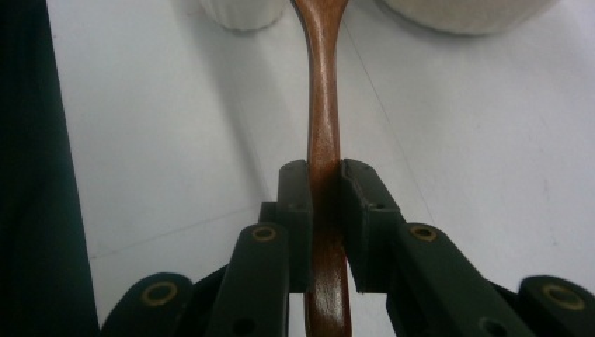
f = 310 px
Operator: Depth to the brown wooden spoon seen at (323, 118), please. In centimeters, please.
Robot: 9.8
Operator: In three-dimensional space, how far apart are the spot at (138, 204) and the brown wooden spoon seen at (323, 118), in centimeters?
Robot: 14.0
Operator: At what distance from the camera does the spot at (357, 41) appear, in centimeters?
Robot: 22.3
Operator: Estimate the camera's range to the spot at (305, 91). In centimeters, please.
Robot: 21.0
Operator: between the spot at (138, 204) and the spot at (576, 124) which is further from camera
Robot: spot at (576, 124)
